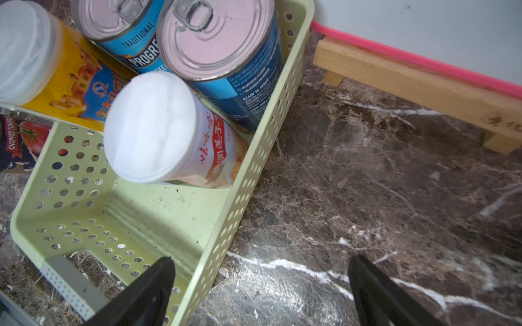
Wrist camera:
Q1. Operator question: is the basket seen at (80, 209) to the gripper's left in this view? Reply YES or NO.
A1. YES

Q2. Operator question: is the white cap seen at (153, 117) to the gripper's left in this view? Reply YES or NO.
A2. YES

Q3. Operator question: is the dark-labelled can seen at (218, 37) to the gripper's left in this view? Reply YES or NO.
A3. YES

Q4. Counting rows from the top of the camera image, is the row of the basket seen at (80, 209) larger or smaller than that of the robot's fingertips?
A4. smaller

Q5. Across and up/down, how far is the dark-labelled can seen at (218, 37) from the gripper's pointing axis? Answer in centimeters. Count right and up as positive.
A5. -2.8, 10.3

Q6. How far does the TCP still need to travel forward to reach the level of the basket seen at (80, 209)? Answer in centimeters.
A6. 12.1

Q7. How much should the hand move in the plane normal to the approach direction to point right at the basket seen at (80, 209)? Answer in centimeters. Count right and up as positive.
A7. -23.1, -6.7

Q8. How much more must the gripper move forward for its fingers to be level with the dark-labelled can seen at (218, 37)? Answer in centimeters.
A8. 8.0

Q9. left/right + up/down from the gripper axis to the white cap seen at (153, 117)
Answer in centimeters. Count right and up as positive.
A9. -6.1, 6.4

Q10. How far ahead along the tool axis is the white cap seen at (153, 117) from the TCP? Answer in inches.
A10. 1.6

